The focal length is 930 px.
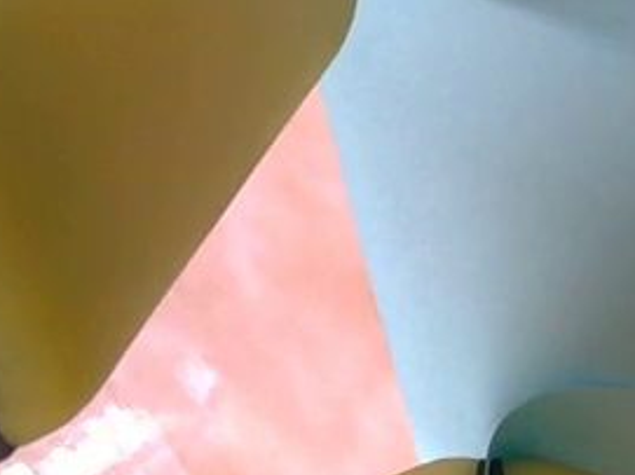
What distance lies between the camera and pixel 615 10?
0.06 metres

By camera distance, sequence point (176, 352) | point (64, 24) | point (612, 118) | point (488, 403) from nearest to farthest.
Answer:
point (64, 24)
point (612, 118)
point (488, 403)
point (176, 352)

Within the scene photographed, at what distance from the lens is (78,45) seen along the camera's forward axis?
1.65 inches

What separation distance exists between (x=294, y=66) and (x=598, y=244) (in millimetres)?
28

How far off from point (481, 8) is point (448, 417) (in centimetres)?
4.6

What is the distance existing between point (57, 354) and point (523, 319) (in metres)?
0.04

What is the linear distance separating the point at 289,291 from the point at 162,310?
3.8cm

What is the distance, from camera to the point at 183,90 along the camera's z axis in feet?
0.17

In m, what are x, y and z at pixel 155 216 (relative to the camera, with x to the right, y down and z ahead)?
(-0.009, -0.001, 0.053)

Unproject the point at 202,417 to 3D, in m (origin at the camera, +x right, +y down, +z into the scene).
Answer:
(-0.017, 0.027, 0.150)

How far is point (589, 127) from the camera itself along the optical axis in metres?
0.07

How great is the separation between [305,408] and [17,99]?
0.09 meters

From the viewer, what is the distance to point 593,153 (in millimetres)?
68

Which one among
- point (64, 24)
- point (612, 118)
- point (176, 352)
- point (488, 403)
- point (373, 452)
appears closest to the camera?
point (64, 24)

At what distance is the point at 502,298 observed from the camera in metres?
0.08

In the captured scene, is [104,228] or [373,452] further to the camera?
[373,452]

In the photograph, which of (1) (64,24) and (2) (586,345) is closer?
(1) (64,24)

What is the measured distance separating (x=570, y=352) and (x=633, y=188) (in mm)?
19

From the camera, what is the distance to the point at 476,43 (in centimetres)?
7.3

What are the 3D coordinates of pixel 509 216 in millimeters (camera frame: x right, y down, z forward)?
(16, -2, 78)

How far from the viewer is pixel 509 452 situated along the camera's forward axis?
0.09 m

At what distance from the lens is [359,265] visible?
0.10 metres

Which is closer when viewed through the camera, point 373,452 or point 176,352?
point 373,452
